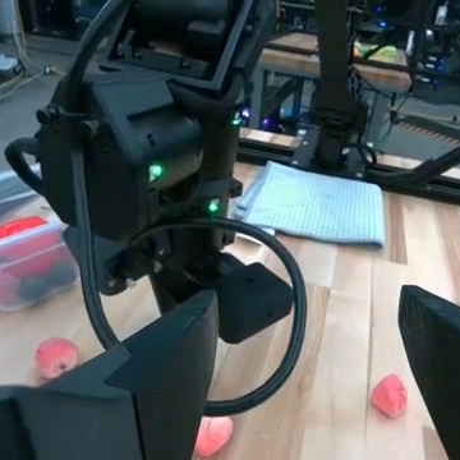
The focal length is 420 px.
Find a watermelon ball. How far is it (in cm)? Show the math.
Location: (58, 352)
Edge pixels: (36, 358), (78, 358)
Size in pixels = 78 - 36 = 42 px
Actual size: about 3.0 cm
Depth = focal length * actual size / size in pixels = 420 * 3.0 / 42 = 30.0 cm
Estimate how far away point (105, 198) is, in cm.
19.5
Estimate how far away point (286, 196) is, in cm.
60.7
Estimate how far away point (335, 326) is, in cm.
40.5
